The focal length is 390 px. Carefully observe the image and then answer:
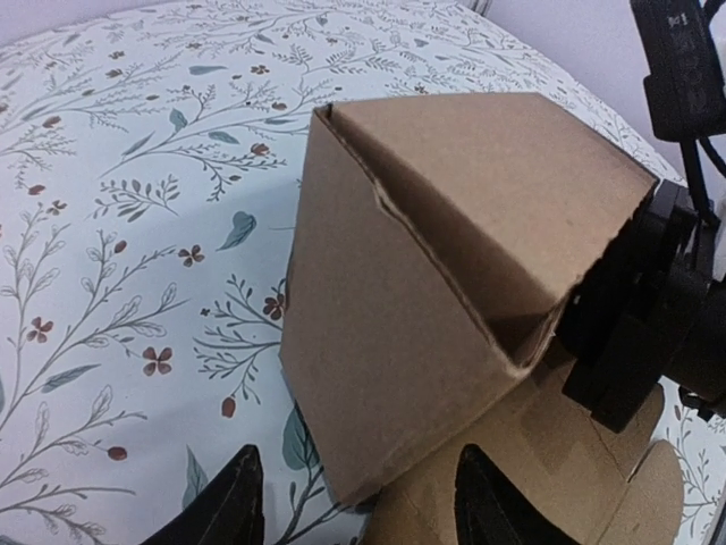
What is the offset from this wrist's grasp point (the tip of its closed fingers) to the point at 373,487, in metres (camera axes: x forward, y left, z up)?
(0.004, -0.004, -0.009)

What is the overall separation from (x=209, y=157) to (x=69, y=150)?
100 mm

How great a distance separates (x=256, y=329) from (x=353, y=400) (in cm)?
8.3

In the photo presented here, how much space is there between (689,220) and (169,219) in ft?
0.749

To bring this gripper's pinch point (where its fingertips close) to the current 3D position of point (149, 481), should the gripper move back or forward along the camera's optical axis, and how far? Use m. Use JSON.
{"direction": "back", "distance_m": 0.025}

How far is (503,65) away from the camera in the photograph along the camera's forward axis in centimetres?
43.1

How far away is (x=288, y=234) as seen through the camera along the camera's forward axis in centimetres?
19.5

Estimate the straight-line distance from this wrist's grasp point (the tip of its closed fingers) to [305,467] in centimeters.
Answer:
5.1

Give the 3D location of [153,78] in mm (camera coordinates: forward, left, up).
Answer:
(253, 164, 150)

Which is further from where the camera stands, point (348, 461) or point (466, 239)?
point (348, 461)

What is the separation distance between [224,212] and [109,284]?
7.0cm

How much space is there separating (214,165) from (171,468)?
0.582 ft

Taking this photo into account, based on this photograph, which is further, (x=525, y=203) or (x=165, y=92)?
(x=165, y=92)

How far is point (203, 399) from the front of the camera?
138mm

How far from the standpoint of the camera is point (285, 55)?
31.1cm

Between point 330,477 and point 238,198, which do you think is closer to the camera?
point 330,477

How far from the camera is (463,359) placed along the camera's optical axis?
0.053 meters

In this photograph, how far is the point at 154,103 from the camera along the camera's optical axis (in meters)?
0.236

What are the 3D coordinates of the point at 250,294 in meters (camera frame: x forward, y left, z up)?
(0.170, 0.050, -0.012)

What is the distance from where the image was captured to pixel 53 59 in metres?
0.253

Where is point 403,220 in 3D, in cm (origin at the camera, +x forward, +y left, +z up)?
(6.1, -0.7, 0.7)

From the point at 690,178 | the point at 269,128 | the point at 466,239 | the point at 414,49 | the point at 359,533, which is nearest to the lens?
the point at 466,239

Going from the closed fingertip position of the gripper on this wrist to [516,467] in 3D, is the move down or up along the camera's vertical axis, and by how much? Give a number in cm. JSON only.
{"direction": "down", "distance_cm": 3.5}

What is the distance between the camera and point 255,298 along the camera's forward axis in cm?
17.0

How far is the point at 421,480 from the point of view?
13.5 cm

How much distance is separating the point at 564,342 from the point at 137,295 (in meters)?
0.182

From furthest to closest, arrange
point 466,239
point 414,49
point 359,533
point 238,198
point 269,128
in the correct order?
1. point 414,49
2. point 269,128
3. point 238,198
4. point 359,533
5. point 466,239
